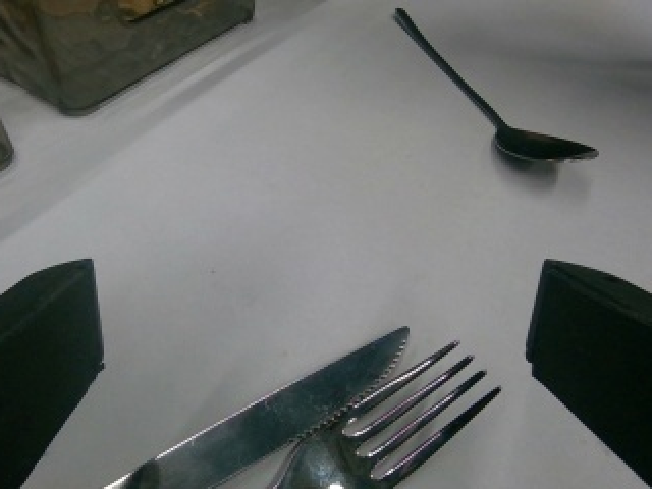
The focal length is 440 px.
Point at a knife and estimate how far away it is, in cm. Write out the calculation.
Pixel: (292, 412)
Opposite edges: (255, 404), (278, 447)
Size in pixels = sqrt((278 - 255)**2 + (447 - 404)**2) = 49 px
Actual size ~ 1.4 cm
Distance from the camera = focal length * actual size / size in pixels = 440 * 1.4 / 49 = 12.6 cm
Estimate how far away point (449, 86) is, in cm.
26.2
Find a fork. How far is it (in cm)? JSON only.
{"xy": [331, 463], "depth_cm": 12.3}
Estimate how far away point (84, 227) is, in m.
0.167
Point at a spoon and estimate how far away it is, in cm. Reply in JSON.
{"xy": [532, 147], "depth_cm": 21.2}
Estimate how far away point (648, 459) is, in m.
0.064
